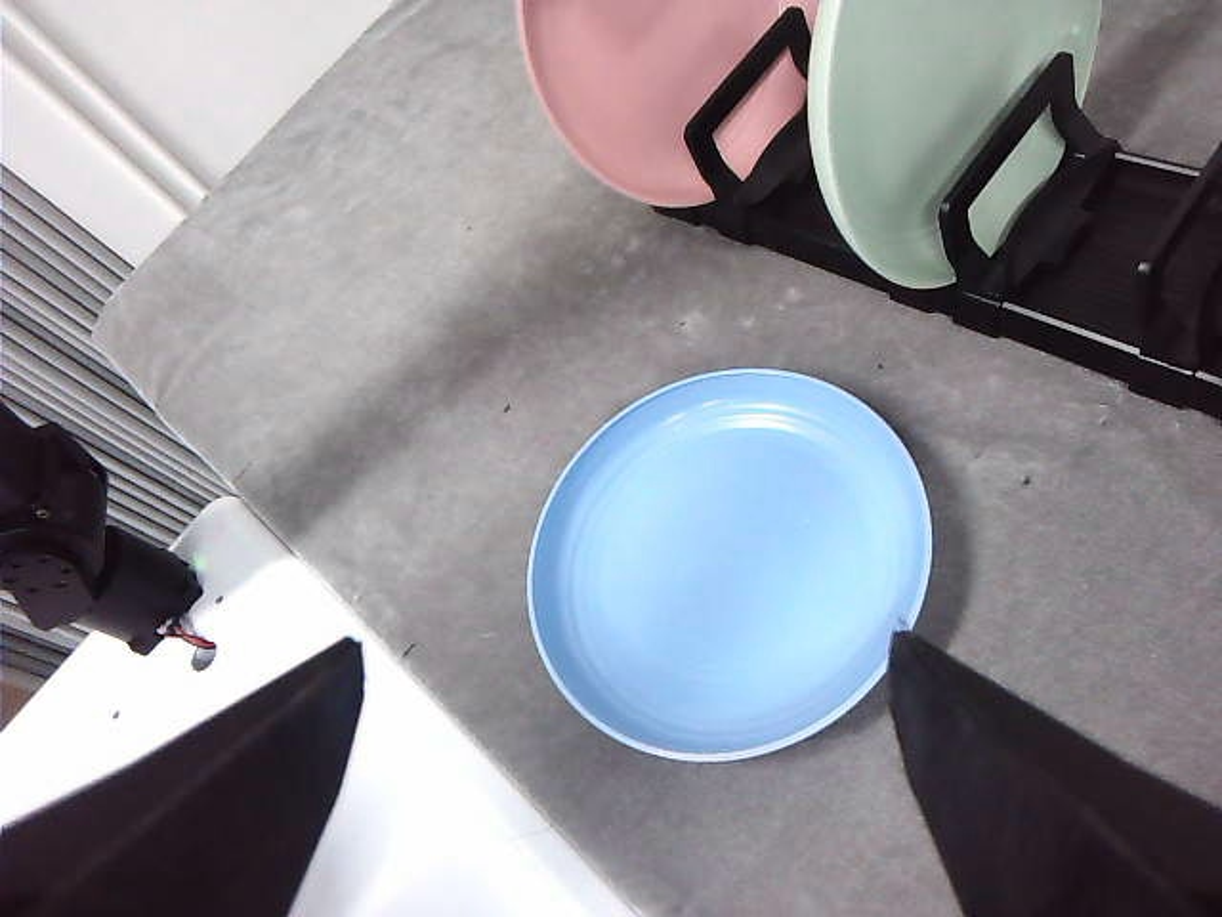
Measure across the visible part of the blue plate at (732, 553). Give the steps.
True size: about 19.6 cm
Opposite edges: (622, 740), (834, 388)
Size in the image = sqrt((834 - 622)^2 + (740 - 388)^2) = 411 px
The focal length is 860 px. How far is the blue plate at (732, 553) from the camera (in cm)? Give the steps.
Depth = focal length * true size / size in the image = 860 * 19.6 / 411 = 41.0 cm
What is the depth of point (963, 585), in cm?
38.3
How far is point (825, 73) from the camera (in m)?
0.334
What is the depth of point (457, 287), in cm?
62.2
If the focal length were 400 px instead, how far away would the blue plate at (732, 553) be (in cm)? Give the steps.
Depth = focal length * true size / size in the image = 400 * 19.6 / 411 = 19.1 cm
